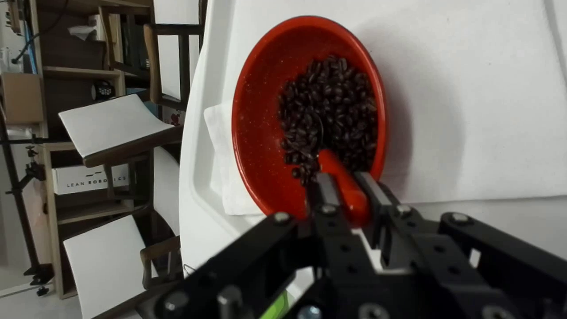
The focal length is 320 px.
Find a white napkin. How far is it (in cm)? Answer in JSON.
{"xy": [239, 205], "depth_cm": 38.8}
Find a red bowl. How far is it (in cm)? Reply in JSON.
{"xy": [306, 38], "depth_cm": 24.9}
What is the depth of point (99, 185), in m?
1.377
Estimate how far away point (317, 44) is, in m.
0.254
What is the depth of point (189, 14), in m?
1.046
